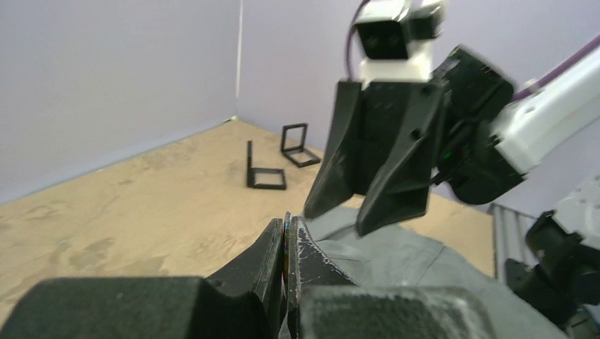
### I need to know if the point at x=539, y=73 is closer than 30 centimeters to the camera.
no

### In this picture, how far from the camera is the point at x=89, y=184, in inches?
21.0 inches

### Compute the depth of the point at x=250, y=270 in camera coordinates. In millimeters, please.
83 millimeters

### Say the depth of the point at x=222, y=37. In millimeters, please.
779 millimeters

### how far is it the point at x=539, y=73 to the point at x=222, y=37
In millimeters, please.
700 millimeters

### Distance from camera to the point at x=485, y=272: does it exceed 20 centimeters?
yes

